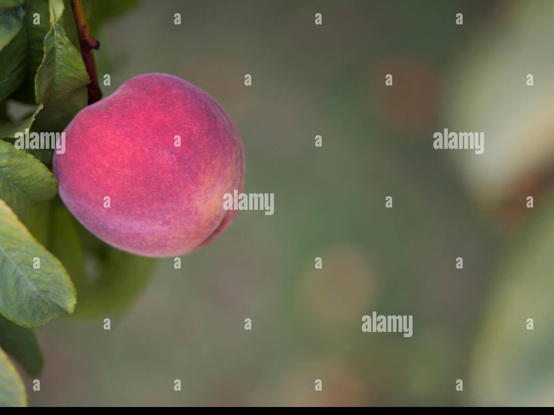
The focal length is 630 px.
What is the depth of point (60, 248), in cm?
25.9
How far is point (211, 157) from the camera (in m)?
0.237
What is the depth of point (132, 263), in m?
0.292
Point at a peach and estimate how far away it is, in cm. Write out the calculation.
Position in the image: (152, 166)
Opposite edges: (57, 178), (244, 156)
Size in the image = √((244 − 57)² + (178 − 156)²) = 188 px
Actual size ≈ 7.0 cm
Distance from the camera = focal length × actual size / size in the image = 630 × 7.0 / 188 = 23.5 cm
